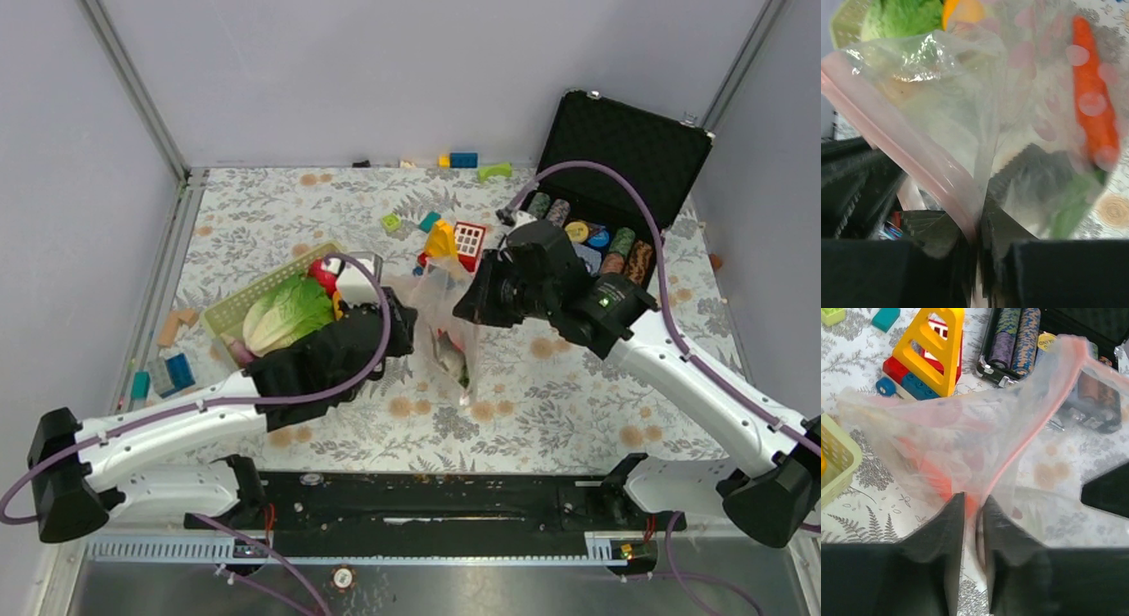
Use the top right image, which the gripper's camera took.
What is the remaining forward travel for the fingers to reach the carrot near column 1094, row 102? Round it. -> Roughly 15 cm.
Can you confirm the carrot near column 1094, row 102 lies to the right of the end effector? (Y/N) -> Y.
